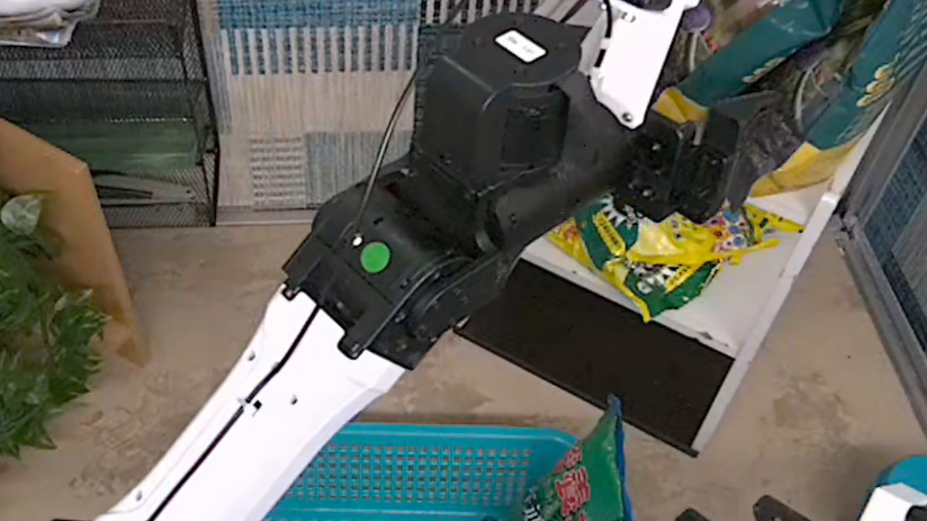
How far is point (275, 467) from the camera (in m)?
0.492
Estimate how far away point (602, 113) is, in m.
0.534
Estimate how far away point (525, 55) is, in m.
0.449
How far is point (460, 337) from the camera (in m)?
1.108
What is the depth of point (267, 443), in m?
0.483
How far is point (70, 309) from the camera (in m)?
0.911
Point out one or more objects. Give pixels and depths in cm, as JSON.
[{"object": "wooden board", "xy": [63, 185], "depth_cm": 87.6}, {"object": "black wire mesh rack", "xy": [126, 94], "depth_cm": 112.8}]
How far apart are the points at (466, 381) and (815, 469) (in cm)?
36.2
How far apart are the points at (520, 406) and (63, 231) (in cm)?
50.0
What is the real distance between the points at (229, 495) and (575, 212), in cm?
23.3
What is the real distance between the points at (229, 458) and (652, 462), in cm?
64.6
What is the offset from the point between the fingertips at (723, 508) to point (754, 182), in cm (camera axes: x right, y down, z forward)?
4.4, -22.0, 5.8
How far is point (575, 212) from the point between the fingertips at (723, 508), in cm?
25.0
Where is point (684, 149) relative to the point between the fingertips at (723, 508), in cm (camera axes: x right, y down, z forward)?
-7.0, -21.3, -13.0
